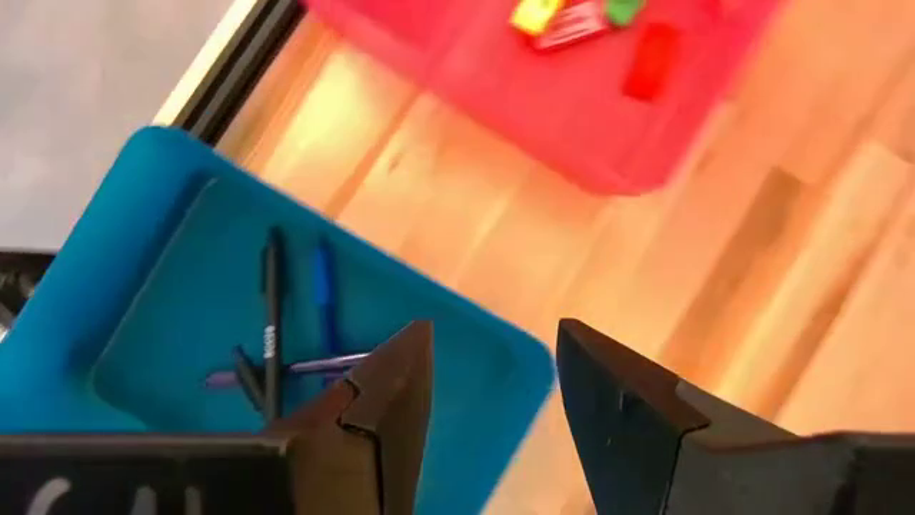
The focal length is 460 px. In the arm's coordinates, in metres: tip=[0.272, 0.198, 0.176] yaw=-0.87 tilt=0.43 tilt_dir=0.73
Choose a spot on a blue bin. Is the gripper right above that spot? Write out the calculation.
Blue bin: pixel (140, 312)
Where the gripper would land: (484, 319)
Offset right in the picture ≈ -0.220 m
Offset up in the picture ≈ 0.004 m
Picture right, in the arm's axes = (cos(yaw), sin(yaw)) = (cos(-0.87), sin(-0.87)) = (0.645, -0.764)
Picture up, in the arm's axes = (-sin(yaw), cos(yaw)) = (0.764, 0.645)
Move = offset right × picture right + offset up × picture up = -0.220 × (0.645, -0.764) + 0.004 × (0.764, 0.645) = (-0.139, 0.171) m
Target = tip + move = (0.272, 0.198) + (-0.139, 0.171) = (0.133, 0.369) m
Length of the move = √((-0.139)² + 0.171²) = 0.220 m
Lined up (within 0.02 m)? 0.220 ≥ 0.02, so no
